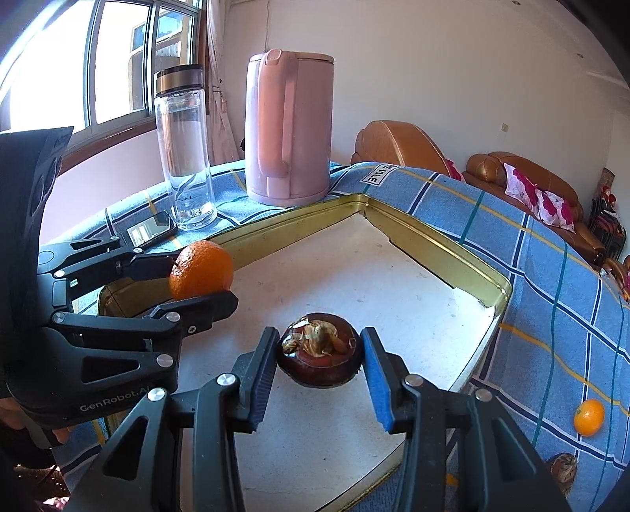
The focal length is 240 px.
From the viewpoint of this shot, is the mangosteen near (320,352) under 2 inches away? no
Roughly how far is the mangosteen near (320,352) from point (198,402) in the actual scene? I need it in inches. approx 2.2 inches
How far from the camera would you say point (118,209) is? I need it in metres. I'd estimate 0.283 metres.
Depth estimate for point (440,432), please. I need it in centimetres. 4.8 centimetres, roughly.
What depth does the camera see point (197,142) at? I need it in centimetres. 23.6 centimetres or so.
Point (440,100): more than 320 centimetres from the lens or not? no
